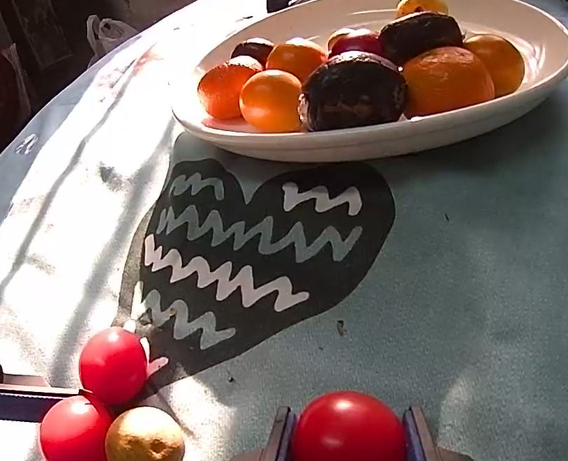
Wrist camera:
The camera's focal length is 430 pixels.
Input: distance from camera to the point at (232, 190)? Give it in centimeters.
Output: The camera is 22.5 centimeters from the point at (232, 190).
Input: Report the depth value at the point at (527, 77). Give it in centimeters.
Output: That's 21.7 centimeters.
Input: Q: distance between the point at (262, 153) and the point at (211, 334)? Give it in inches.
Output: About 3.3 inches, straight-line.
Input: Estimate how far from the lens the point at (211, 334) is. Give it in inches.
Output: Close to 6.6 inches.
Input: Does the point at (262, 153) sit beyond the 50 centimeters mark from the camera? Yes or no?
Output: no
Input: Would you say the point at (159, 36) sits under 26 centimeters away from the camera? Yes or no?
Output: no
